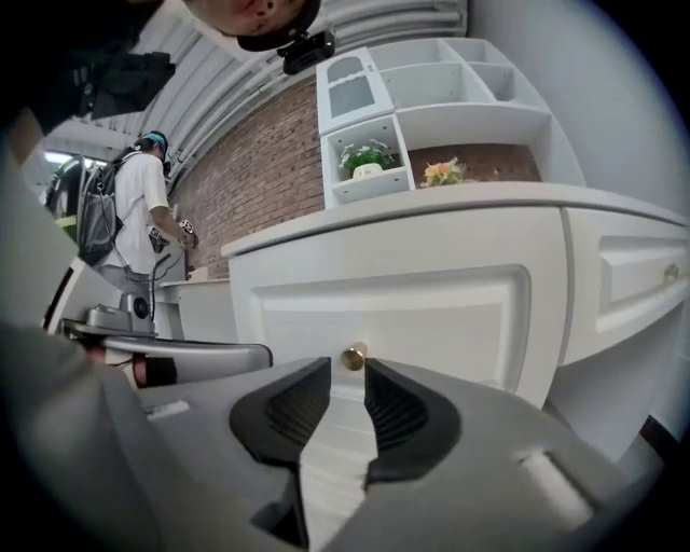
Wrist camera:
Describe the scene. A gripper with black jaws points at the gold knob of a white drawer. Above the drawer is a white shelving unit with flowers, in front of a brick-patterned wall. On the left, a person in a white shirt with a backpack stands working, and part of another person's face shows at the top.
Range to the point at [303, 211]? 0.92 m.
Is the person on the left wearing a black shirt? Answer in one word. No
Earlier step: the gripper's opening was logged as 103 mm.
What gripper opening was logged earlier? The gripper opening was logged as 103 mm.
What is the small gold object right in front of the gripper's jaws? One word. Knob
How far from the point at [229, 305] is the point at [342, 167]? 0.82 m.
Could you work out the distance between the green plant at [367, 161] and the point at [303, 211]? 0.52 m.
